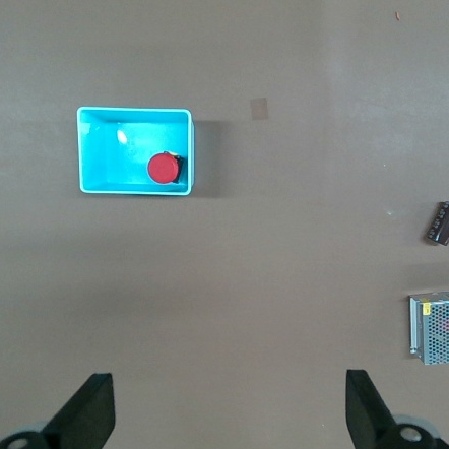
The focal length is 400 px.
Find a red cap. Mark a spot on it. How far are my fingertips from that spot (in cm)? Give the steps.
Where the fingertips would meet: at (232, 380), depth: about 16.4 cm
Red cap: at (163, 166), depth: about 49.5 cm
Ahead = object depth - fingertip depth = 49.5 - 16.4 = 33.1 cm
Right of the fingertips: about -10.8 cm
Down from the fingertips: about -14.5 cm
Distance = sqrt(ahead^2 + right^2 + down^2) = sqrt(33.1^2 + (-10.8)^2 + (-14.5)^2) = 37.7 cm
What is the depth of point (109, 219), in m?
0.582
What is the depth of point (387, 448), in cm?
10.0
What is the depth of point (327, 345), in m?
0.616
